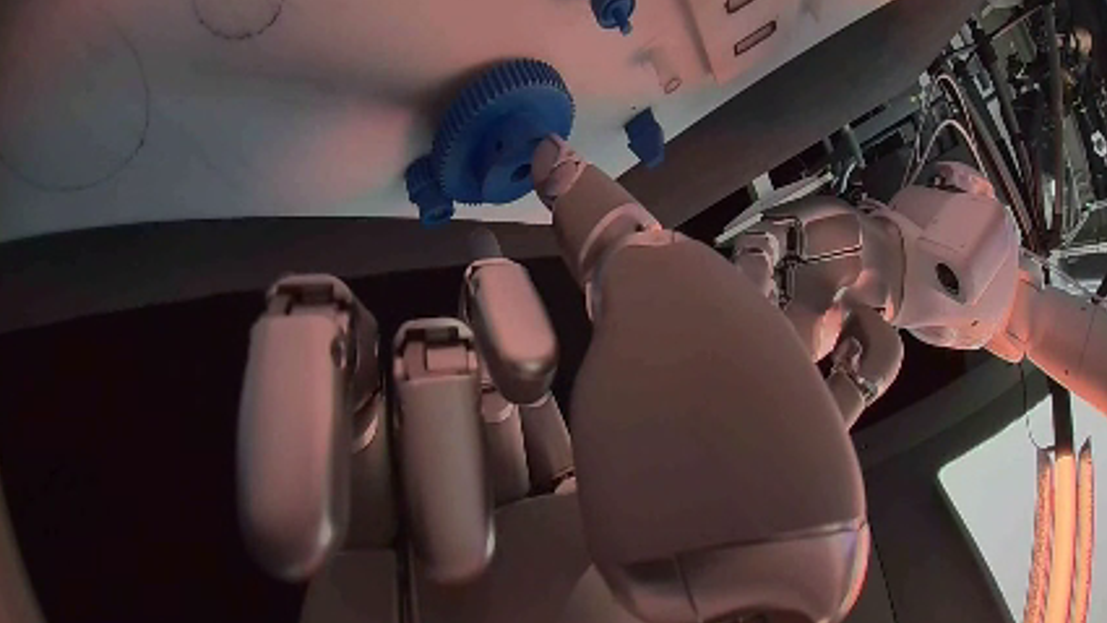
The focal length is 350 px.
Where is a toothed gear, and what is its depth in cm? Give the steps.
Position in the image: (485, 142)
Edges: (455, 197), (548, 65)
Size in the image = √((548 − 455)² + (197 − 65)²) = 161 px
Physical size ≈ 5.8 cm
Distance = focal length × physical size / size in the image = 350 × 5.8 / 161 = 12.6 cm
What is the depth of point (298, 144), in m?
0.091
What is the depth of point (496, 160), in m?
0.121
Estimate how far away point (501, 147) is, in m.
0.121
